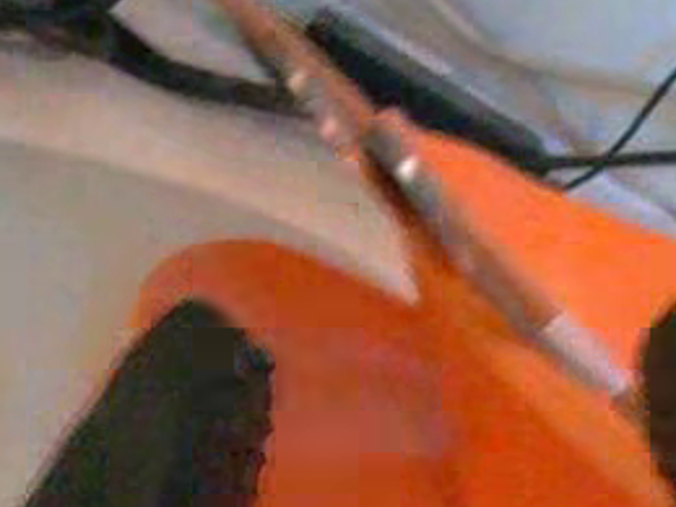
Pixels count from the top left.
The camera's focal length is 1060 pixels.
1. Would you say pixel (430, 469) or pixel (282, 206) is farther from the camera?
Pixel (282, 206)
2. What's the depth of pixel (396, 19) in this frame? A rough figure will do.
0.55 m
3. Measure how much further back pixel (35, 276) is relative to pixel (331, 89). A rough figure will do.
0.04 m
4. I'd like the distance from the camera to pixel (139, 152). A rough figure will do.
0.33 m
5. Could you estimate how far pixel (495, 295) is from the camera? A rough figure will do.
0.20 m
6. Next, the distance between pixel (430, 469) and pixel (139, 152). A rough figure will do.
0.15 m
